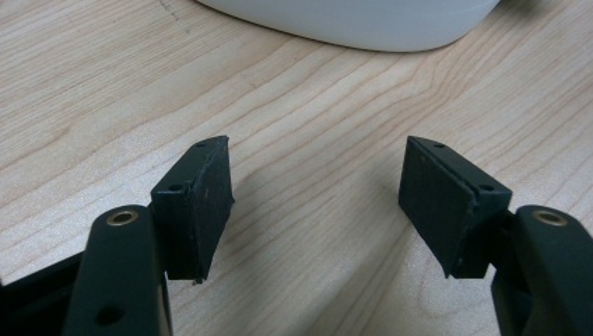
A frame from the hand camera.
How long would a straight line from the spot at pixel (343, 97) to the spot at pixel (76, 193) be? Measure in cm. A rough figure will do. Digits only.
11
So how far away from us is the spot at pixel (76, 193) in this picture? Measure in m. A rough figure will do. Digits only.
0.11
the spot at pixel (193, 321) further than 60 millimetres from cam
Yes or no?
Yes
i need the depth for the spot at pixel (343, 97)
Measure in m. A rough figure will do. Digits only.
0.13
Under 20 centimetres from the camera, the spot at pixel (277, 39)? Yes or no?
Yes
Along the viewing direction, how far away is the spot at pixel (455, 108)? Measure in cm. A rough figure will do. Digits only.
13
